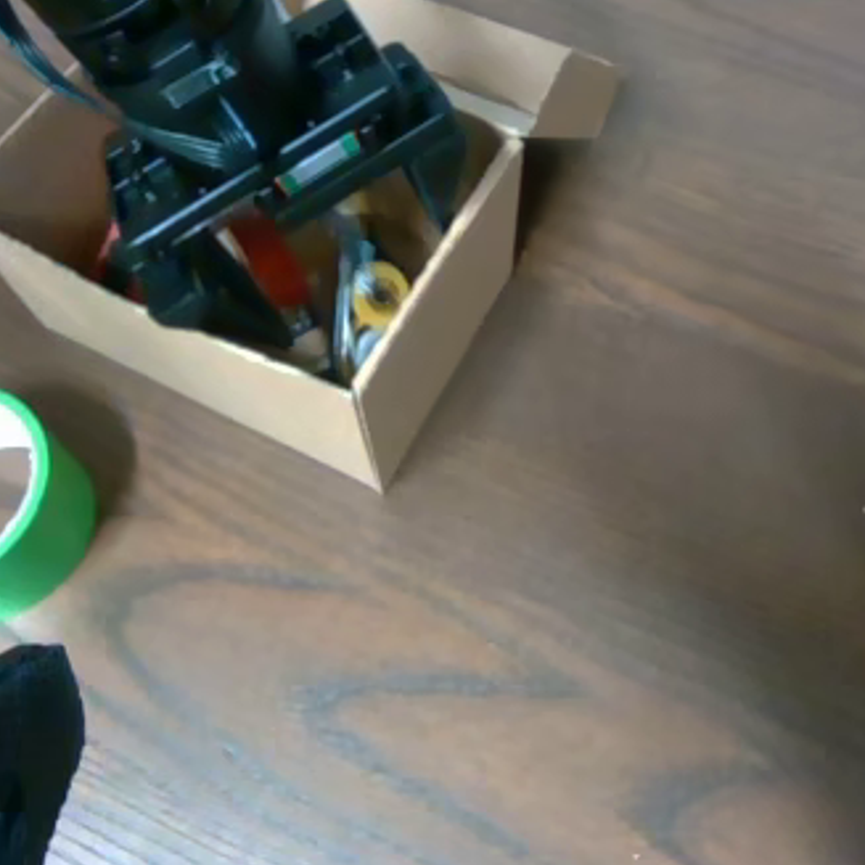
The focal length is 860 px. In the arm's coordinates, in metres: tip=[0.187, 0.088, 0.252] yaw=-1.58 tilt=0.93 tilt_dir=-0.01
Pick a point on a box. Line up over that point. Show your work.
Box: at (530, 91)
Spot straight below the gripper: (479, 822)
Gap right in the image: about 0.021 m
Gap up in the image: about 0.281 m
Image right, in the arm's axes = (cos(yaw), sin(yaw)) = (cos(-1.58), sin(-1.58)) = (-0.009, -1.000)
Image up, in the arm's axes = (-sin(yaw), cos(yaw)) = (1.000, -0.009)
Move = gap right * image right + gap up * image up = 0.021 * (-0.009, -1.000) + 0.281 * (1.000, -0.009) = (0.281, -0.024) m
Target = tip + move = (0.187, 0.088) + (0.281, -0.024) = (0.468, 0.064) m
Distance to move = sqrt(0.281^2 + (-0.024)^2) = 0.282 m
Lined up before the move (within 0.02 m)? 0.282 >= 0.02, so no
